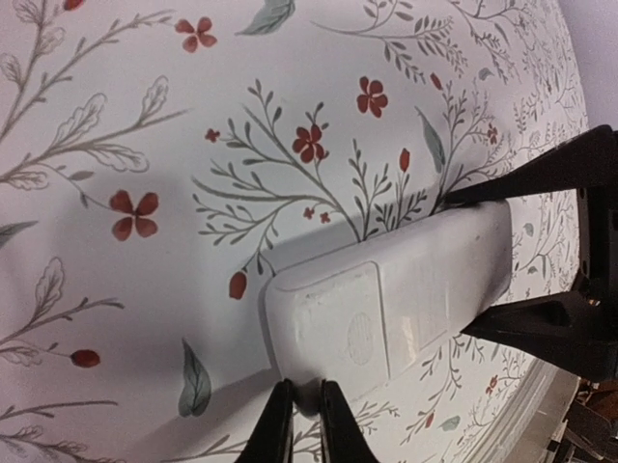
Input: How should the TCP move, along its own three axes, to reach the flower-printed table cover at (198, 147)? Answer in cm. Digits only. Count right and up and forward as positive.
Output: -3.0, 7.1, 2.4
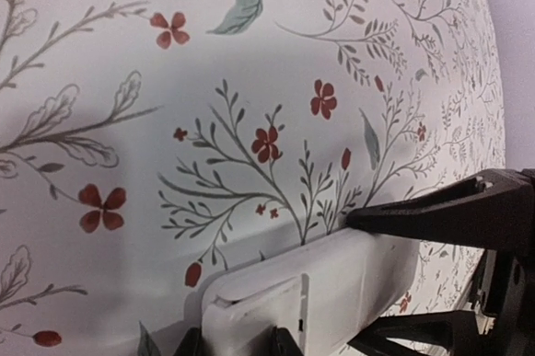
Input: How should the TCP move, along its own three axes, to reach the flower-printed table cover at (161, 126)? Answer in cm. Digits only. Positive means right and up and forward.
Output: -2.2, 6.5, 2.2
